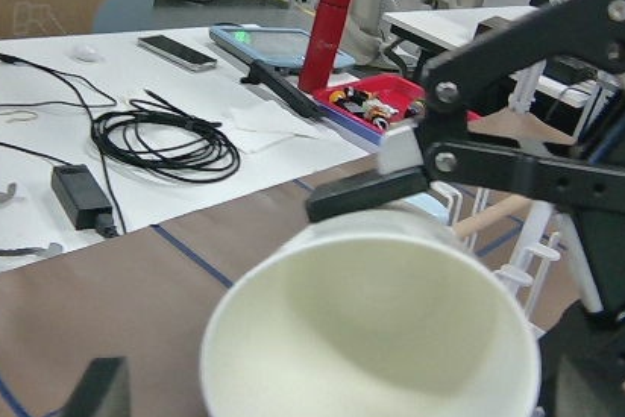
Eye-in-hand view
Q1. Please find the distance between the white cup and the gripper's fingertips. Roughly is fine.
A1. 6 centimeters

